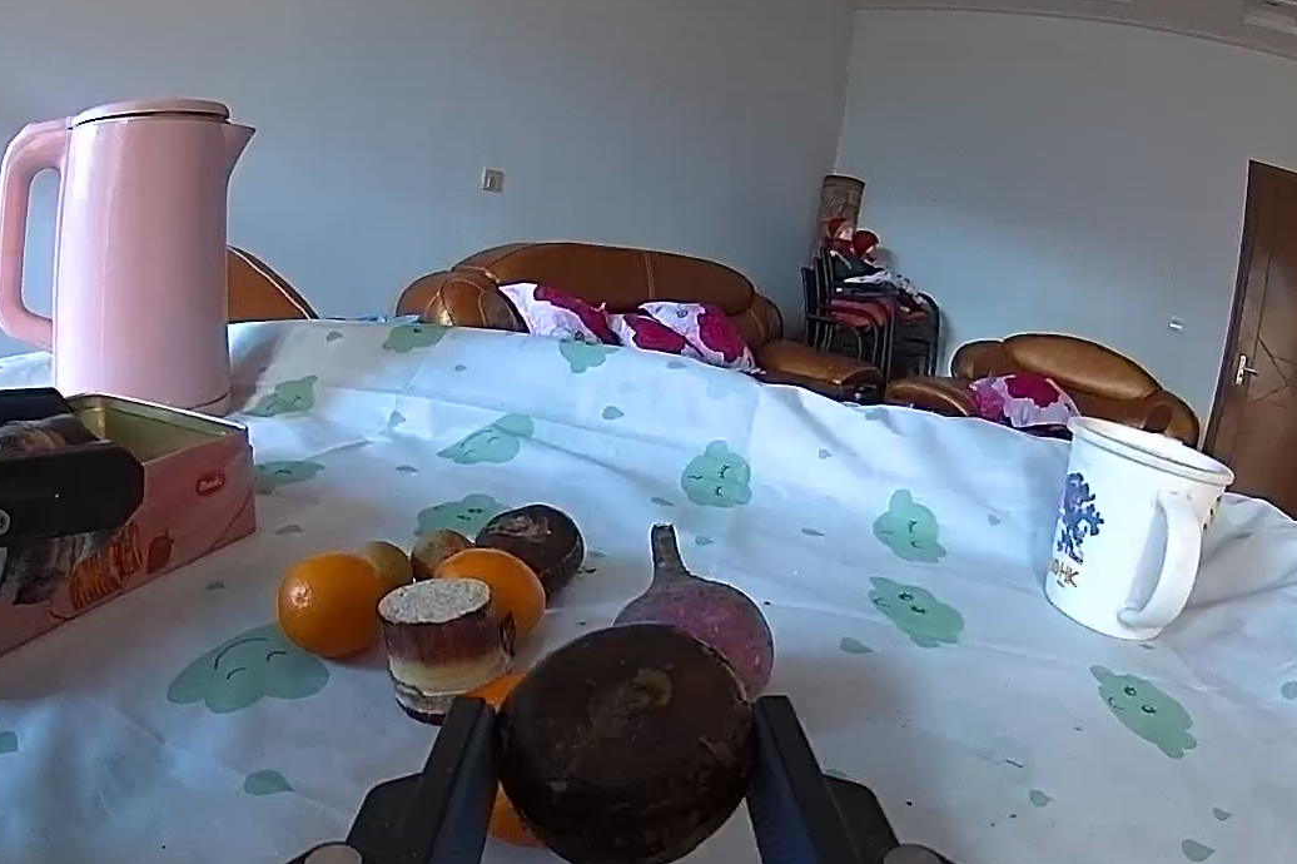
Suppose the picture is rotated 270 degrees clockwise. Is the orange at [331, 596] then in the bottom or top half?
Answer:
Bottom
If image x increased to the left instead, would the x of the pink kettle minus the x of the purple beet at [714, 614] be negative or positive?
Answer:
Positive
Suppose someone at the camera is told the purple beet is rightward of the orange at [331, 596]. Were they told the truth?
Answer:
Yes
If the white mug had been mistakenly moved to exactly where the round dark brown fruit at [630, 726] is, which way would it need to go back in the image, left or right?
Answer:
Right
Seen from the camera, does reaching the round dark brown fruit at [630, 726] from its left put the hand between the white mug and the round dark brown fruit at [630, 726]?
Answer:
No
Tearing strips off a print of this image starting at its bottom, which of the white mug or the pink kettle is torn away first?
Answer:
The white mug
